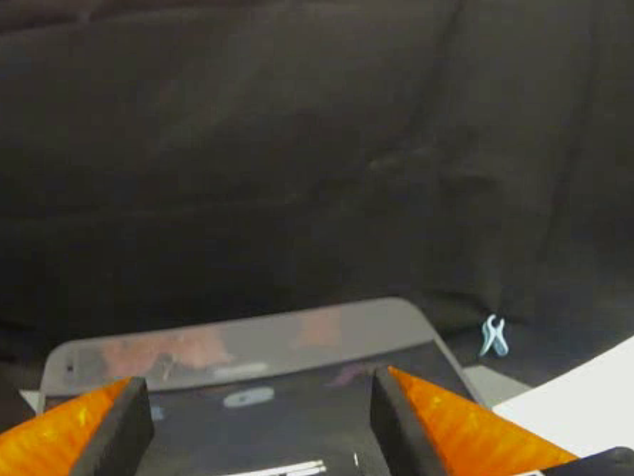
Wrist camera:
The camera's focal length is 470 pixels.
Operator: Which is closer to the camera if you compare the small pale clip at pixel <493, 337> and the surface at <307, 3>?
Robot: the surface at <307, 3>
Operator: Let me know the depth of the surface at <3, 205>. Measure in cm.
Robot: 74.2 cm
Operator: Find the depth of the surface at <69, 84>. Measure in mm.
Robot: 648 mm
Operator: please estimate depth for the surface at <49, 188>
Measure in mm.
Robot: 747 mm
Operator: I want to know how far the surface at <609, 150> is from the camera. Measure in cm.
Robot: 88.7 cm
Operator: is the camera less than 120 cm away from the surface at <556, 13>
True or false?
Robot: true
